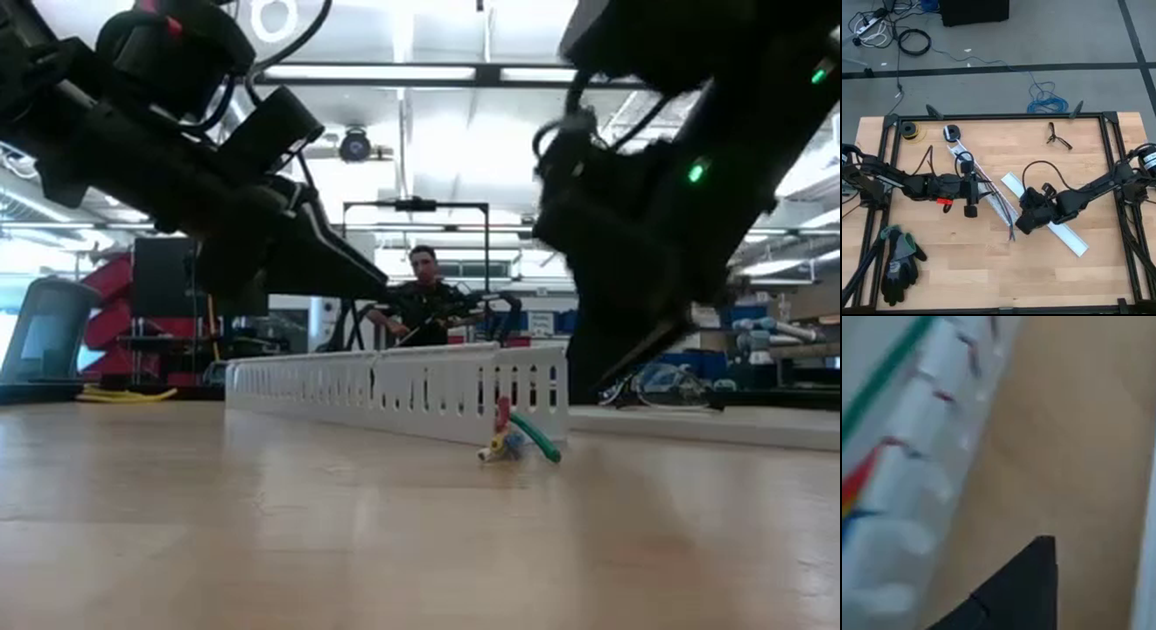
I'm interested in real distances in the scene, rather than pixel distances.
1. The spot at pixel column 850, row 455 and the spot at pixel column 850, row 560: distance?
6.4cm
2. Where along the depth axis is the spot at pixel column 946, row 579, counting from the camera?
13.5cm
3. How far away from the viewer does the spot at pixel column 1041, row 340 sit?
15.4cm
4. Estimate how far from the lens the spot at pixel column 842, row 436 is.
14.9cm
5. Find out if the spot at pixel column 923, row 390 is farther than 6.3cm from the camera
Yes
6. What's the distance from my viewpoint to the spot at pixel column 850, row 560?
9.0cm
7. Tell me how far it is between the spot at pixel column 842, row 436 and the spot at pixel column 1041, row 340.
6.8cm
